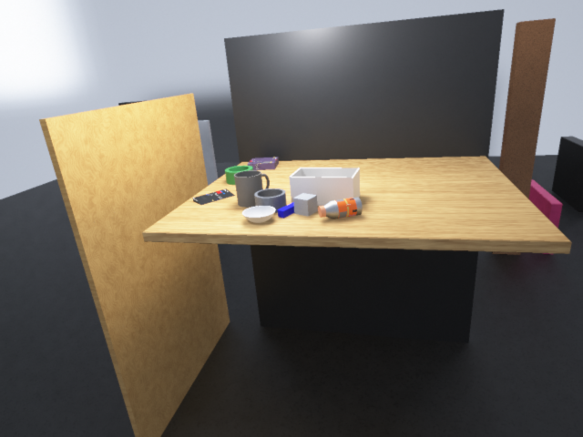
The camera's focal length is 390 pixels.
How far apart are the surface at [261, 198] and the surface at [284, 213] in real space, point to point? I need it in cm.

8.6

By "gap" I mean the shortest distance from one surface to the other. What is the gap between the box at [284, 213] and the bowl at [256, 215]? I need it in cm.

0.8

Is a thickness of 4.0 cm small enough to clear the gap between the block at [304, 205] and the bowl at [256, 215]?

yep

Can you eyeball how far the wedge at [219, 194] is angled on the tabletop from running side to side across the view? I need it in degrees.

39

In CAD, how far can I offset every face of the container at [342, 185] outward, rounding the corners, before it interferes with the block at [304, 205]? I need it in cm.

2.9

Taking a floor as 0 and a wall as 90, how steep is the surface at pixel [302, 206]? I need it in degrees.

90

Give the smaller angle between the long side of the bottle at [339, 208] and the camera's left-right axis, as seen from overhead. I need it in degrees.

13

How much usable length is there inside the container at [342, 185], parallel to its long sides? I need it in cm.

18.2

